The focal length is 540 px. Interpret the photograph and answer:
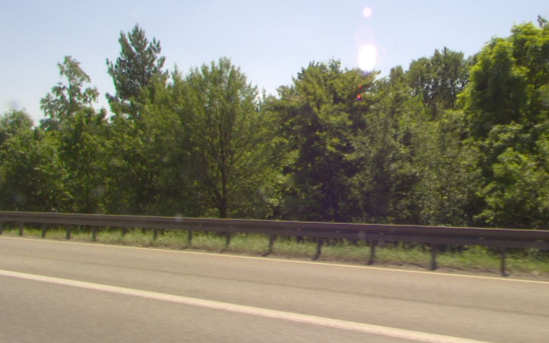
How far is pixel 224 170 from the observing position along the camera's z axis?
2301cm

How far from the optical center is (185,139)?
21.2m

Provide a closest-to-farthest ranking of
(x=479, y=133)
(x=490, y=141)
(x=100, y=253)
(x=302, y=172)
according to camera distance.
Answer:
(x=100, y=253) < (x=490, y=141) < (x=479, y=133) < (x=302, y=172)

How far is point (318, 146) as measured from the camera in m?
22.5

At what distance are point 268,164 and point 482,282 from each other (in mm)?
15566

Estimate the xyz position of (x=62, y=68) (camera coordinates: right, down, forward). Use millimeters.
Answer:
(-14969, -7070, 40870)

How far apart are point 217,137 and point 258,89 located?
2579mm

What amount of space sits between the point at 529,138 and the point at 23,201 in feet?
87.7

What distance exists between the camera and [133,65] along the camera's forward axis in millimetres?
31138

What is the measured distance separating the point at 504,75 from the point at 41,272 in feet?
57.1

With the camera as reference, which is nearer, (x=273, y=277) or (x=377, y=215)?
(x=273, y=277)

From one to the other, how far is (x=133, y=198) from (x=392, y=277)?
1970 cm

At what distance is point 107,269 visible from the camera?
405 inches

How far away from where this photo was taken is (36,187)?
109 ft

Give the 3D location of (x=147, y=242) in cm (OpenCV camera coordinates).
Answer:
(-331, 183, 1481)

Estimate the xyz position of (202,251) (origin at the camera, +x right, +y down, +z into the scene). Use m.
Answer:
(-1.64, 1.79, 12.71)

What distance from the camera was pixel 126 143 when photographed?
24.8 metres

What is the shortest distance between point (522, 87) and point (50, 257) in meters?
17.1

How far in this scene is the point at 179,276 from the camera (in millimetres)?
9267

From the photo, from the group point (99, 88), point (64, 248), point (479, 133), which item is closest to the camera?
point (64, 248)

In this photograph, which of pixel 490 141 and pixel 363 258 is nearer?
pixel 363 258

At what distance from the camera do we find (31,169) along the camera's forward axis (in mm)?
31509

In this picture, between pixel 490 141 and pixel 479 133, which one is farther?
pixel 479 133
